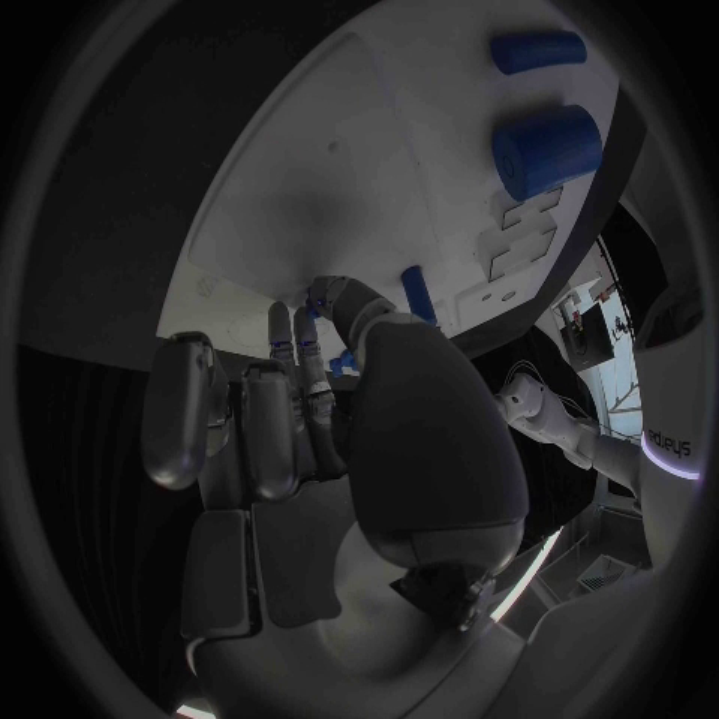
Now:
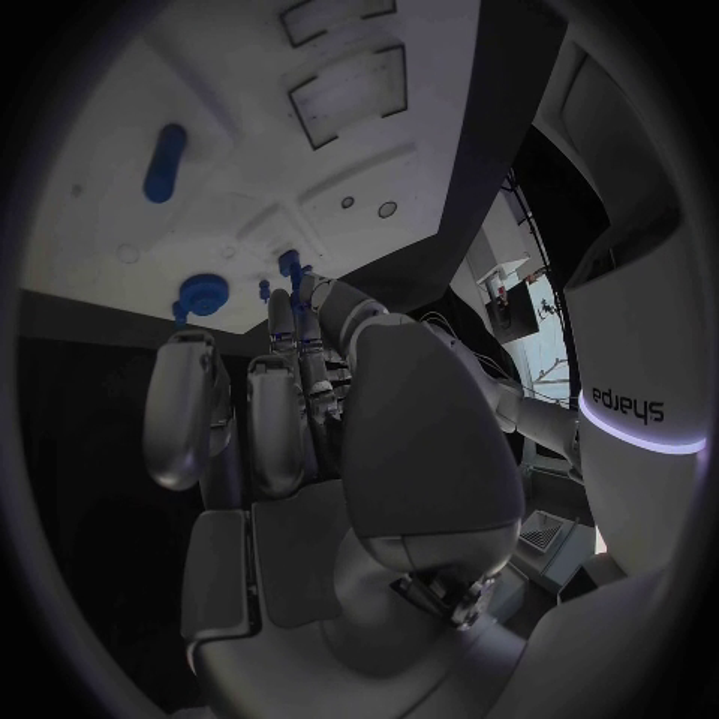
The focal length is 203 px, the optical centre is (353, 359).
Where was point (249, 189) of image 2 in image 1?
[429, 289]
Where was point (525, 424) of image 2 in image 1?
[599, 460]
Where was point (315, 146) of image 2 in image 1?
[489, 276]
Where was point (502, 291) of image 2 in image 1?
[577, 315]
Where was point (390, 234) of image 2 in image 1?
[503, 305]
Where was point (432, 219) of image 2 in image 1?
[532, 289]
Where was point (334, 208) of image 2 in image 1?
[476, 298]
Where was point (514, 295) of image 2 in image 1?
[588, 319]
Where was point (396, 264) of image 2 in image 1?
[498, 320]
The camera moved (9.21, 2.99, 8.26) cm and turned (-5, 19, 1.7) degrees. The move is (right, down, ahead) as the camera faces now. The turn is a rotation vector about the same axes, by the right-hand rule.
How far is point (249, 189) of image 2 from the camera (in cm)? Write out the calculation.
In image 1: (429, 289)
Lens distortion: too large to triangulate
Depth ≈ 12.6 cm
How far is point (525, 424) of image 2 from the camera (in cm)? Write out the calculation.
In image 1: (599, 460)
Lens distortion: too large to triangulate
Depth ≈ 42.1 cm
